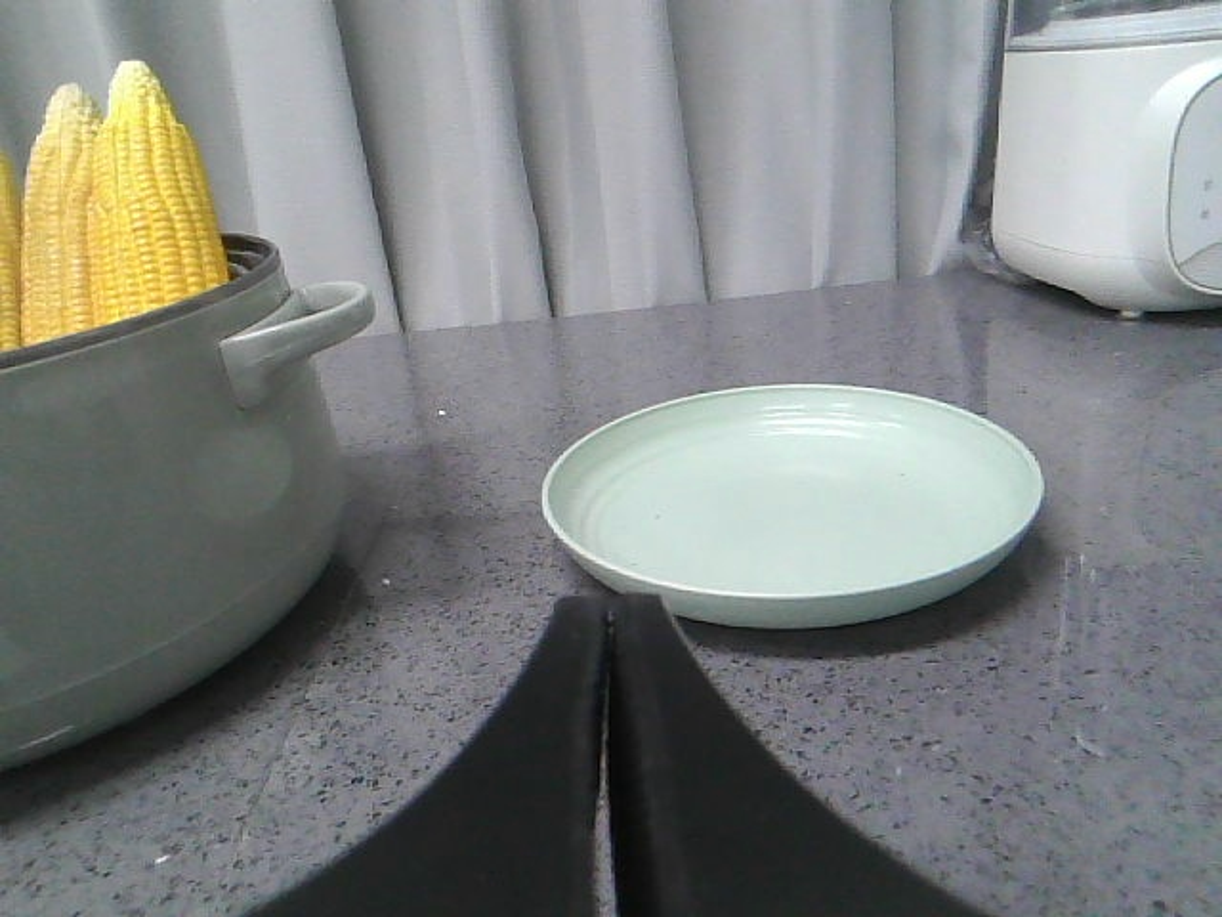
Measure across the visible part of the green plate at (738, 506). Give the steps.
Real size ≈ 18.7 cm
Opposite edges: (541, 506), (1041, 506)
Size in pixels = 1041 − 541 = 500 px
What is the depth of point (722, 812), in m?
0.072
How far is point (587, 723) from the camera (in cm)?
8.6
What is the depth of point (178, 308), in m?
0.299
